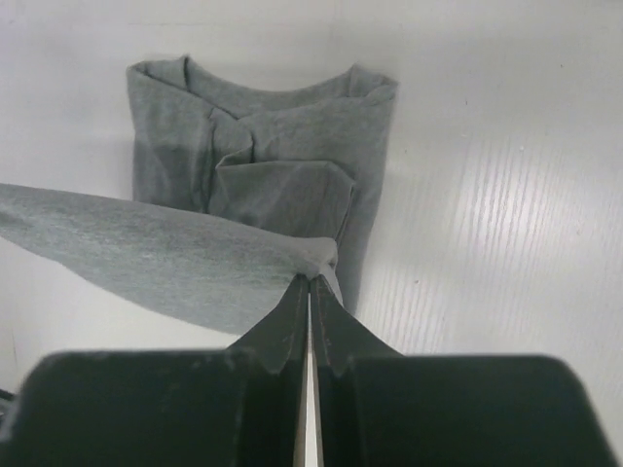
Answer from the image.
How far is it from pixel x=576, y=83 over to the grey shirt at x=264, y=156 in cm?
22.8 cm
Along the viewing direction, how far away is the grey shirt at x=264, y=156 in cm?
31.5 cm
What depth would a depth sensor at the camera report for pixel x=566, y=141 in cm?
25.7 cm
